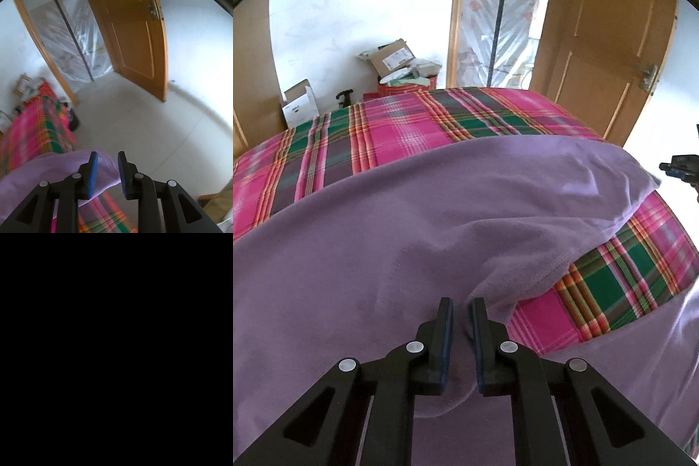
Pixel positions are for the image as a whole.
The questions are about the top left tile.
Question: Which one is closer up, the point at (83, 70) or the pale tiled floor seen at (145, 129)?
Answer: pale tiled floor seen at (145, 129)

Question: Please give distance of the open wooden door seen at (134, 45) from the pale tiled floor seen at (145, 129). Use meters.
Answer: 0.841

Question: what's the gap in depth from the open wooden door seen at (134, 45) to the point at (99, 103)
Use meters.
Answer: 0.399

Question: distance the point at (168, 85) and the point at (83, 70)
Use meters.
Answer: 1.193

